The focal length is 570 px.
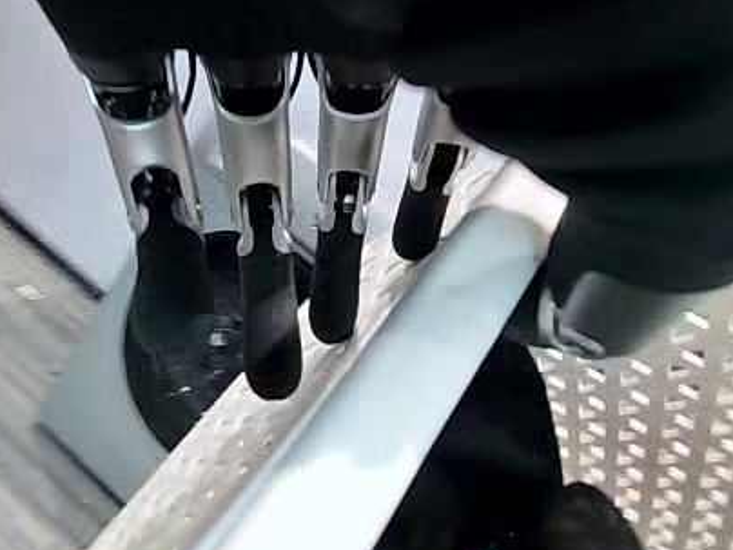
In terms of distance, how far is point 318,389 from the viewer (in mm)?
121

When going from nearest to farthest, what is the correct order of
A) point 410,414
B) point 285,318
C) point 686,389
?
1. point 410,414
2. point 285,318
3. point 686,389

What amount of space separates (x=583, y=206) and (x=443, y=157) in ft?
0.130

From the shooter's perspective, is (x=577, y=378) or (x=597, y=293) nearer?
(x=597, y=293)

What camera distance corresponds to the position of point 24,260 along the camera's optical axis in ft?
4.720

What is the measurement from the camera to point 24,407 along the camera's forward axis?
1.065 m

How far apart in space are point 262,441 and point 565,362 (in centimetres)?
14.5

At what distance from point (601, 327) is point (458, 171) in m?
0.041

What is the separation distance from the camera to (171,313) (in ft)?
0.371

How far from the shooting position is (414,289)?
0.116 meters

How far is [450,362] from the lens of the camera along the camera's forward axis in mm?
107

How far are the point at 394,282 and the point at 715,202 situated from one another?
2.86 inches

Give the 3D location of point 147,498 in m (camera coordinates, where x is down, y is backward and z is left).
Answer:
(0.052, -0.127, 0.051)

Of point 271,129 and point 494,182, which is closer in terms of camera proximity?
point 271,129

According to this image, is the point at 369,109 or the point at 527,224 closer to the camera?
the point at 369,109

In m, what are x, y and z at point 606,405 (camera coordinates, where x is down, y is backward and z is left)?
(0.051, -0.228, -0.092)

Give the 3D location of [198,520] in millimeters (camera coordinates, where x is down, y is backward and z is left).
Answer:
(48, -109, 33)

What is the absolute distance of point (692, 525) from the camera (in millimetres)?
234

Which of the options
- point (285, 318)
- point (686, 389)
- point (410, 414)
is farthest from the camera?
point (686, 389)

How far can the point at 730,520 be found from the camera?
0.225 meters

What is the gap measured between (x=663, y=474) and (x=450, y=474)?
0.099 metres

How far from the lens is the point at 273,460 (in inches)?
3.46

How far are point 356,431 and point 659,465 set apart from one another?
18.3cm
